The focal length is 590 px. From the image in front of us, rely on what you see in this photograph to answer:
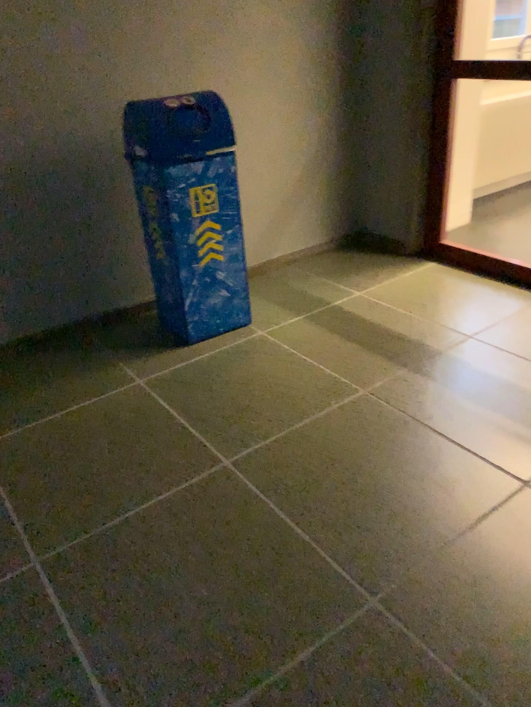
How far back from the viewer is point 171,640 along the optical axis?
58.4 inches

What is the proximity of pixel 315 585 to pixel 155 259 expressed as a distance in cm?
179

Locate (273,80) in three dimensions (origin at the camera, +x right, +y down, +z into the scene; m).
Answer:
(0.05, -1.47, 3.24)

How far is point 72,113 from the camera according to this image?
2686 millimetres

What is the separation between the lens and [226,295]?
2889mm

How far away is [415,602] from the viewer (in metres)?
1.52

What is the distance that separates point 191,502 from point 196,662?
0.56 metres

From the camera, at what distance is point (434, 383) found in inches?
95.0

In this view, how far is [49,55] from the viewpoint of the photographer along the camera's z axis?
2545mm

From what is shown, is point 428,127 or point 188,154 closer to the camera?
point 188,154

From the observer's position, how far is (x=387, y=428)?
2178mm

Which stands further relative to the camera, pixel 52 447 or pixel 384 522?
pixel 52 447

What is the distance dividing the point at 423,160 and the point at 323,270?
0.86m

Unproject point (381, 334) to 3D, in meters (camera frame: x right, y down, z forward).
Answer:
(0.56, -0.06, 2.82)

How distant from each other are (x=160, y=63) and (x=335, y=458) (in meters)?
2.07

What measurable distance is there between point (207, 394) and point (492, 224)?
2639 millimetres

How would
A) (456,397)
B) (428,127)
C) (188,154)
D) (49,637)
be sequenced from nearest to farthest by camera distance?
(49,637)
(456,397)
(188,154)
(428,127)

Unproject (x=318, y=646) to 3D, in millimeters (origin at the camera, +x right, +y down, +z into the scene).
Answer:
(132, 738, 1438)

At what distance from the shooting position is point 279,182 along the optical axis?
3508 millimetres

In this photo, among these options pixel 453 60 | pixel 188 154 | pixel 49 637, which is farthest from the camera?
pixel 453 60

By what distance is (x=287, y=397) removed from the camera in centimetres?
240

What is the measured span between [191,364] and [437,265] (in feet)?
5.67

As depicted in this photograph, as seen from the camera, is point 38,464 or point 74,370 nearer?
point 38,464
